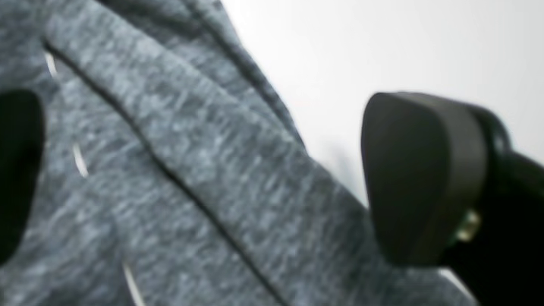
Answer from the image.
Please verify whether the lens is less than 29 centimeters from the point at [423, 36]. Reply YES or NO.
YES.
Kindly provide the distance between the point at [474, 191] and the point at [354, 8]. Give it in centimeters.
8.1 centimeters.
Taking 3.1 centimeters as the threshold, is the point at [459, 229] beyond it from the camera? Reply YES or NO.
YES.
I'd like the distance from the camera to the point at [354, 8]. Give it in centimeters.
13.2 centimeters.
